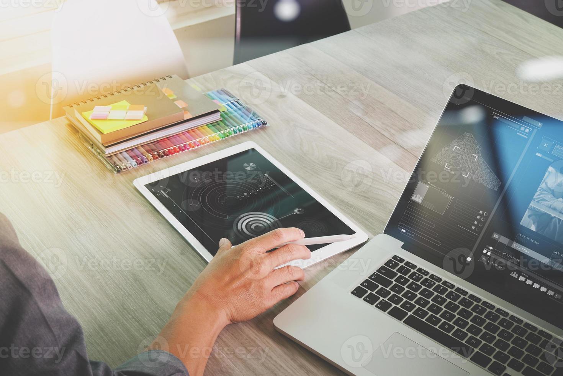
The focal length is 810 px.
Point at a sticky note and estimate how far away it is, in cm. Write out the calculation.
Location: (112, 123)
Edges: (88, 122), (148, 119)
Size in the image = sqrt((148 - 88)**2 + (122 - 119)**2) = 60 px
True size ~ 9.5 cm
Distance from the camera = focal length * true size / size in the image = 810 * 9.5 / 60 = 128.2 cm
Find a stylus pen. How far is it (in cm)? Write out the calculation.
Location: (321, 240)
Edges: (279, 246), (355, 236)
Size in the image = sqrt((355 - 279)**2 + (246 - 236)**2) = 77 px
True size ~ 11.0 cm
Distance from the camera = focal length * true size / size in the image = 810 * 11.0 / 77 = 115.7 cm
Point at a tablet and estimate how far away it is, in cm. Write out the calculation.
Location: (243, 203)
Edges: (135, 181), (366, 235)
Size in the image = sqrt((366 - 135)**2 + (235 - 181)**2) = 237 px
True size ~ 36.0 cm
Distance from the camera = focal length * true size / size in the image = 810 * 36.0 / 237 = 123.0 cm
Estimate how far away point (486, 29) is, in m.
1.761
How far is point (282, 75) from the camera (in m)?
1.537
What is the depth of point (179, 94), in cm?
138.9
